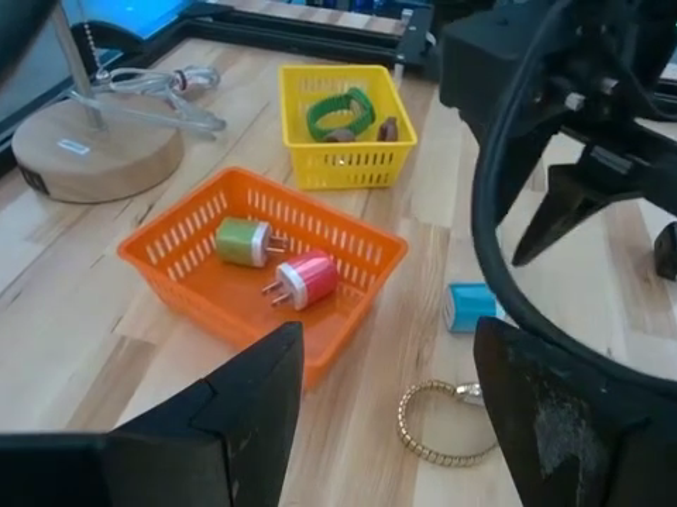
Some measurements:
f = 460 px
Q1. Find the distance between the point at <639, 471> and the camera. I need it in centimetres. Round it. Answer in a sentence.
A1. It's 5 centimeters away.

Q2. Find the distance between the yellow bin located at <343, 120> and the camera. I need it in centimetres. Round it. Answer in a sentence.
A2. It's 49 centimeters away.

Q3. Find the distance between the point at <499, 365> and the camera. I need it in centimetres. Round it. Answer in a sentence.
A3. It's 9 centimeters away.

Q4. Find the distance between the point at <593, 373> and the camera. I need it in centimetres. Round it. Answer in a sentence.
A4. It's 7 centimeters away.

